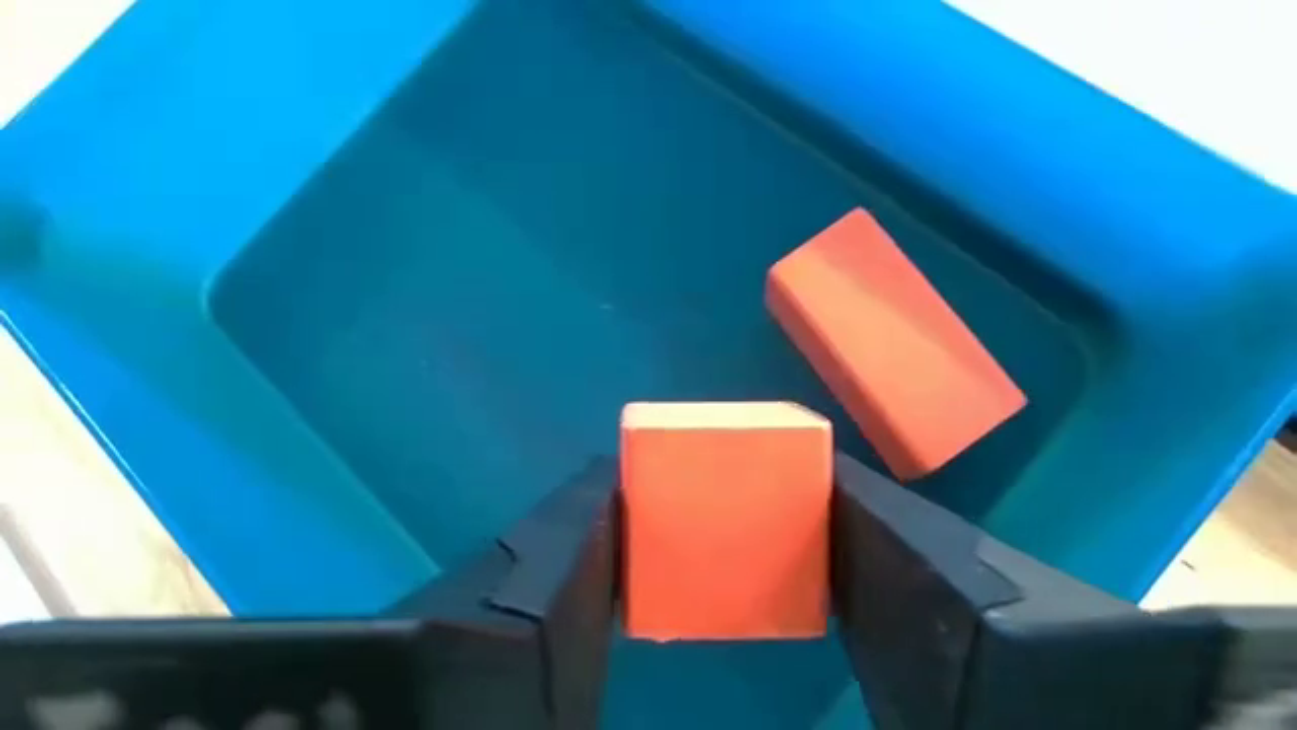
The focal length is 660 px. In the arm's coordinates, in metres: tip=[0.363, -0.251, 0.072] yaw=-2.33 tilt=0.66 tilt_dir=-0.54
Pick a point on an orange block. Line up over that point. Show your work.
Orange block: at (724, 516)
Spot straight below the gripper: (721, 479)
Offset right in the picture ~ 0.001 m
Offset up in the picture ~ -0.007 m
Picture right, in the arm's axes = (cos(yaw), sin(yaw)) = (cos(-2.33), sin(-2.33)) = (-0.688, -0.725)
Picture up, in the arm's axes = (-sin(yaw), cos(yaw)) = (0.725, -0.688)
Move = offset right * picture right + offset up * picture up = 0.001 * (-0.688, -0.725) + (-0.007) * (0.725, -0.688) = (-0.006, 0.004) m
Target = tip + move = (0.363, -0.251) + (-0.006, 0.004) = (0.357, -0.247) m
Length of the move = sqrt((-0.006)**2 + 0.004**2) = 0.007 m
Lined up to begin with (within 0.02 m)? 0.007 < 0.02, so yes
